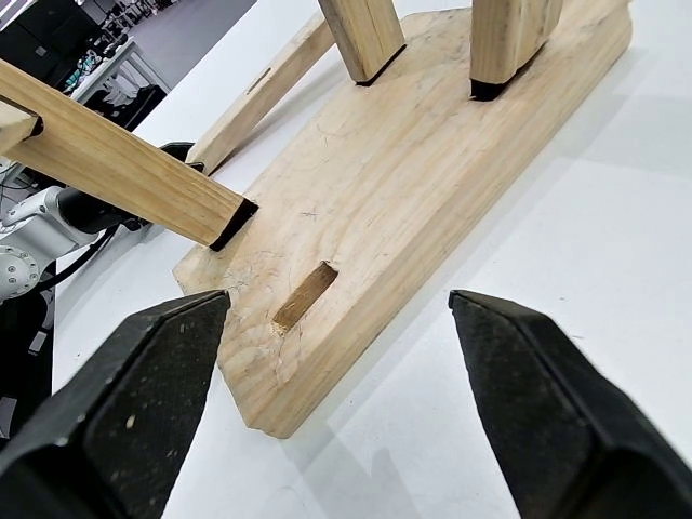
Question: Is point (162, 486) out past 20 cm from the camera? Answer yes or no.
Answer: no

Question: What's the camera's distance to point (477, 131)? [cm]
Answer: It's about 14 cm away.

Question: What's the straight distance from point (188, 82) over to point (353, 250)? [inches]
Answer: Straight line: 23 in.

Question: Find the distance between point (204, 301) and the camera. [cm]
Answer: Around 9 cm.

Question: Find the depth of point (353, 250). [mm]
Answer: That's 144 mm.

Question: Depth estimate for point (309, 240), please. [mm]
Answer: 162 mm or so.

